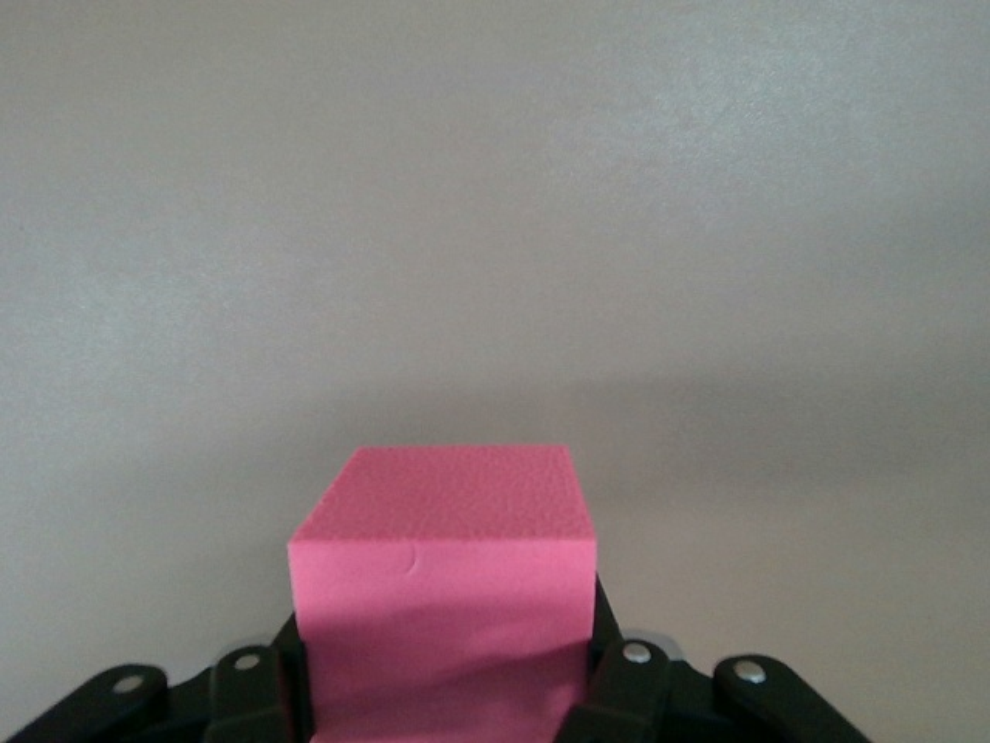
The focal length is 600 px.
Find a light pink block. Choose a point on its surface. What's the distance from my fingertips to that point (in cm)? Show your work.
Where the fingertips would meet: pixel (459, 592), depth ≈ 16.4 cm
Light pink block: pixel (441, 561), depth ≈ 12.0 cm
Ahead = object depth - fingertip depth = 12.0 - 16.4 = -4.4 cm
Right of the fingertips ≈ -0.1 cm
Down from the fingertips ≈ -2.2 cm
Total distance = √(ahead² + right² + down²) = √((-4.4)² + (-0.1)² + (-2.2)²) = 4.9 cm
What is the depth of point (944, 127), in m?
0.246
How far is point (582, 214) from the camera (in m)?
0.264
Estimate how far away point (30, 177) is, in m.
0.282
